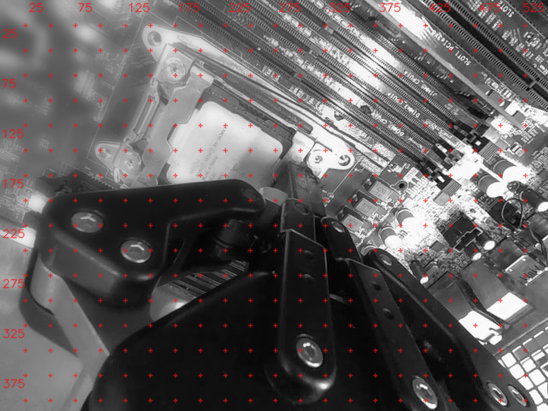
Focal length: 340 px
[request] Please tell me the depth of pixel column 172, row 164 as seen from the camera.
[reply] 151 mm
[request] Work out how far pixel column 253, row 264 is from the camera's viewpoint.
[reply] 108 mm
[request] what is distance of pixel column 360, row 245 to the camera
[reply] 183 mm
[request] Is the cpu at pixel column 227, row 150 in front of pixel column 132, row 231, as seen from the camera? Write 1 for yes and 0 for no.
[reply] 0
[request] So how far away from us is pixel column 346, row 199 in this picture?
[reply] 169 mm
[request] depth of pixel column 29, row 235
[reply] 158 mm
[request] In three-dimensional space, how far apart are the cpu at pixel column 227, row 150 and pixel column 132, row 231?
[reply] 80 mm
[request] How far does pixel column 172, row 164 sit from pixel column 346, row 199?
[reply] 84 mm
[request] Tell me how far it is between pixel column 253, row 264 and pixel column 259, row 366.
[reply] 47 mm
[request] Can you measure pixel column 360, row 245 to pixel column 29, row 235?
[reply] 164 mm
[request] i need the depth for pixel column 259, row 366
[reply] 63 mm
